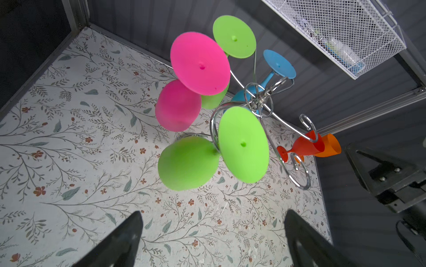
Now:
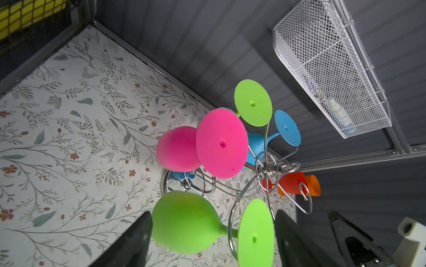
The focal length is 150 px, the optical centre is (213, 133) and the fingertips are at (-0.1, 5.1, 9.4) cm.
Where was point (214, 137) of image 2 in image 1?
[192, 61]
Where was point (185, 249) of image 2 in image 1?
[193, 180]
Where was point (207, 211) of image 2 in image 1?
[201, 143]
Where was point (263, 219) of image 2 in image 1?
[253, 128]
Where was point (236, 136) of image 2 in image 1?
[214, 58]
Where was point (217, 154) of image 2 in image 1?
[197, 75]
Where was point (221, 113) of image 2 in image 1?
[196, 36]
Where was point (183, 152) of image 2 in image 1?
[177, 107]
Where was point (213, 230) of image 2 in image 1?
[209, 156]
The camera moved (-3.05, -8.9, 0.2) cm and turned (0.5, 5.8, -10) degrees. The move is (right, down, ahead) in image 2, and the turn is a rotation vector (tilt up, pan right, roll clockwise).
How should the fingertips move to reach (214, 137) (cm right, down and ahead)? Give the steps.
In image 1: (192, 61)
Lens distortion: small
Corrected for the turn = (192, 61) rotated by (-0.5, -5.8, 10) degrees = (189, 58)
Parallax in y = 58 - 137 = -79 px
Pixels from centre = 58 - 133 = -75 px
Depth = (focal length * move down - pixels from centre * move ahead) / parallax = (150 * (-8.9) - (-75) * 0.2) / (-79) = (-1335 - (-15)) / (-79) = -1320 / (-79) = 16.7 cm
Right of the camera = (x - centre x) * depth / focal length = (214 - 213) * 16.7 / 150 = 0.1 cm
Down from the camera = (y - centre y) * depth / focal length = (137 - 133) * 16.7 / 150 = 0.4 cm
From the fingertips = (right, down, depth) - fingertips = (0.1, 0.4, 16.7) - (-0.1, 5.1, 9.4) = (0.2, -4.7, 7.3) cm
Between the fingers? no
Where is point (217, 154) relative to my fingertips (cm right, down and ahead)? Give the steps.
In image 1: (197, 75)
Lens distortion: small
Corrected for the turn = (197, 75) rotated by (-0.5, -5.8, 10) degrees = (192, 73)
Parallax in y = 73 - 154 = -81 px
Pixels from centre = 73 - 133 = -60 px
Depth = (focal length * move down - pixels from centre * move ahead) / parallax = (150 * (-8.9) - (-60) * 0.2) / (-81) = (-1335 - (-12)) / (-81) = -1323 / (-81) = 16.3 cm
Right of the camera: about 0.4 cm
Down from the camera: about 2.1 cm
From the fingertips = (right, down, depth) - fingertips = (0.4, 2.1, 16.3) - (-0.1, 5.1, 9.4) = (0.5, -3.0, 6.9) cm
Between the fingers? no
